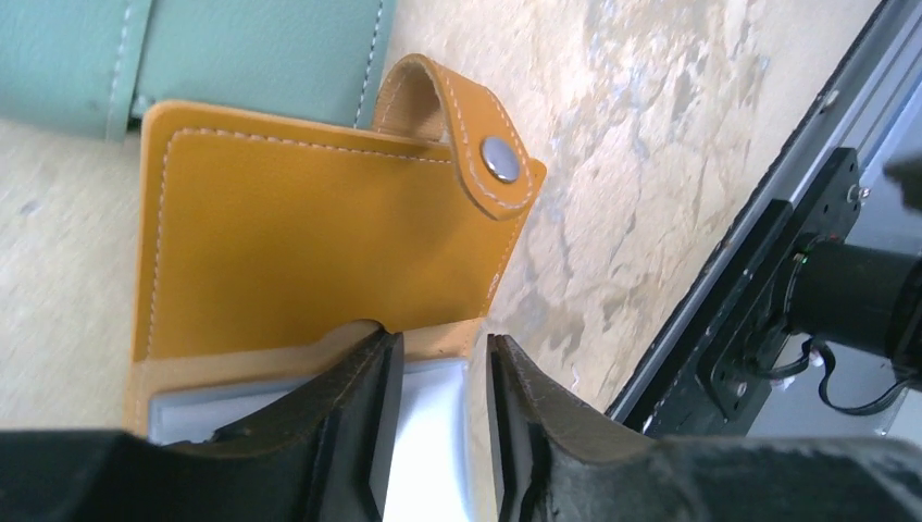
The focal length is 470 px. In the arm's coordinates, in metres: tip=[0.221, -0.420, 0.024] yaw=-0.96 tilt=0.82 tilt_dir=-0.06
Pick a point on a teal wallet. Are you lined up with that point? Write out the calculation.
Teal wallet: at (100, 57)
Going straight down, the gripper lands at: (440, 338)
Offset right in the image ≈ -0.076 m
Offset up in the image ≈ 0.073 m
Image right, in the arm's axes = (cos(yaw), sin(yaw)) = (cos(-0.96), sin(-0.96)) = (0.574, -0.819)
Image up, in the arm's axes = (-sin(yaw), cos(yaw)) = (0.819, 0.574)
Move = offset right × image right + offset up × image up = -0.076 × (0.574, -0.819) + 0.073 × (0.819, 0.574) = (0.016, 0.104) m
Target = tip + move = (0.221, -0.420) + (0.016, 0.104) = (0.237, -0.316) m
Length of the move = √(0.016² + 0.104²) = 0.105 m
Lined up (within 0.02 m)? 0.105 ≥ 0.02, so no
